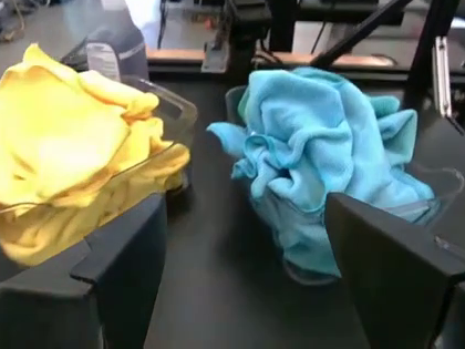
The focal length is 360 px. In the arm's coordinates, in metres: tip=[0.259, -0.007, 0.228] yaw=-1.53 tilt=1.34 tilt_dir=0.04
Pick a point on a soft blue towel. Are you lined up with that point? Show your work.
Soft blue towel: at (326, 140)
Going straight down, the gripper lands: below the picture
Gap right in the picture ≈ 0.089 m
Gap up in the picture ≈ 0.192 m
Picture right, in the arm's axes = (cos(yaw), sin(yaw)) = (cos(-1.53), sin(-1.53)) = (0.041, -0.999)
Picture up, in the arm's axes = (-sin(yaw), cos(yaw)) = (0.999, 0.041)
Move = gap right * picture right + gap up * picture up = 0.089 * (0.041, -0.999) + 0.192 * (0.999, 0.041) = (0.195, -0.081) m
Target = tip + move = (0.259, -0.007) + (0.195, -0.081) = (0.454, -0.088) m
Distance to move = sqrt(0.195^2 + (-0.081)^2) = 0.211 m
Lined up (within 0.02 m)? 0.211 >= 0.02, so no
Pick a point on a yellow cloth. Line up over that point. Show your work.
Yellow cloth: at (45, 186)
Going straight down, the gripper lands: below the picture
Gap right in the picture ≈ -0.153 m
Gap up in the picture ≈ 0.156 m
Picture right, in the arm's axes = (cos(yaw), sin(yaw)) = (cos(-1.53), sin(-1.53)) = (0.041, -0.999)
Picture up, in the arm's axes = (-sin(yaw), cos(yaw)) = (0.999, 0.041)
Move = gap right * picture right + gap up * picture up = -0.153 * (0.041, -0.999) + 0.156 * (0.999, 0.041) = (0.150, 0.159) m
Target = tip + move = (0.259, -0.007) + (0.150, 0.159) = (0.409, 0.152) m
Distance to move = sqrt(0.150^2 + 0.159^2) = 0.219 m
Lined up before the move (within 0.02 m)? 0.219 >= 0.02, so no
